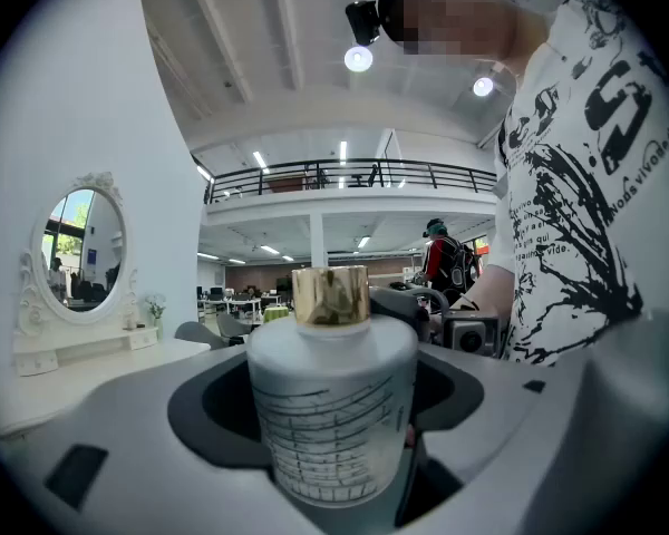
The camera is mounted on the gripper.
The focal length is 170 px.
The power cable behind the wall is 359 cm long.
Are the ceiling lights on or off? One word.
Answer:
On
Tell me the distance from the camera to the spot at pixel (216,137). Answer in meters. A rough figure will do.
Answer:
3.0
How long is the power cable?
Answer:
359 cm
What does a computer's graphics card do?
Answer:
It processes and renders the images shown on the display.
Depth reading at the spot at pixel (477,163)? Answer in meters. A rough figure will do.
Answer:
3.4
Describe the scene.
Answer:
A frosted bottle with a shiny gold cap stands in front of the camera, with a white vanity table and an oval mirror to the left. Behind it is a large, bright workspace with desks, chairs and an upper level with a black railing. A person in a white shirt with black print is close by on the right, and someone wearing a backpack is further back.
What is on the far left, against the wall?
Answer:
An oval mirror with an ornate white frame
